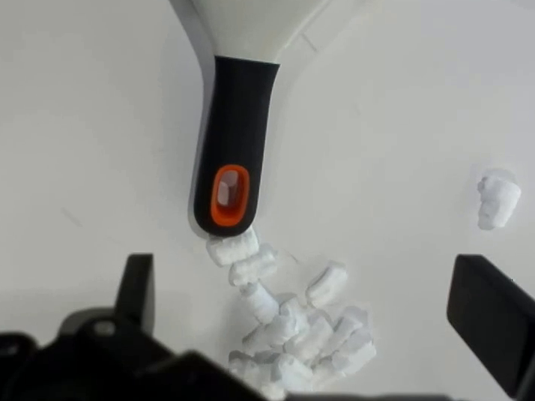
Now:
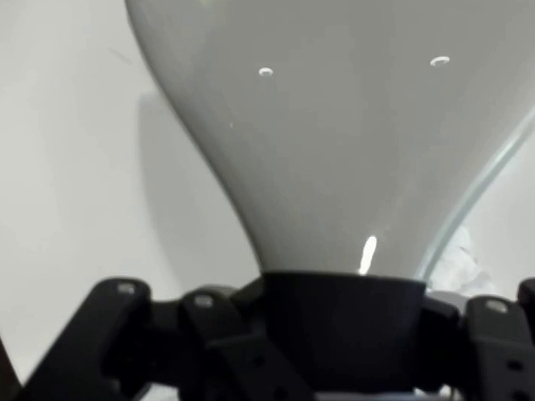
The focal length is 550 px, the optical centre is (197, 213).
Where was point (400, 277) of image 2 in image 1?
moved
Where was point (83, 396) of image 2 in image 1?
on the gripper
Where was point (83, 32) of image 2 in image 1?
[40, 189]
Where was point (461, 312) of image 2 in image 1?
on the gripper
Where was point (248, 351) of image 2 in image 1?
on the gripper
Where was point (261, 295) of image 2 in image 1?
on the gripper
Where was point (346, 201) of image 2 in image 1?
out of view
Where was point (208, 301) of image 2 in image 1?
on the gripper
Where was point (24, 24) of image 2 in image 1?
out of view
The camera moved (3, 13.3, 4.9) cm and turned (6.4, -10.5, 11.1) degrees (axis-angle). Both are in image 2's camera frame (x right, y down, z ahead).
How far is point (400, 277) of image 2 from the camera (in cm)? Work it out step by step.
In image 1: it moved, so can't triangulate
Estimated depth ~ 13.3 cm
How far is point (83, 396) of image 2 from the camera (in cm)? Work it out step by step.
In image 1: it moves with the camera, so can't triangulate
Estimated depth ~ 9.4 cm
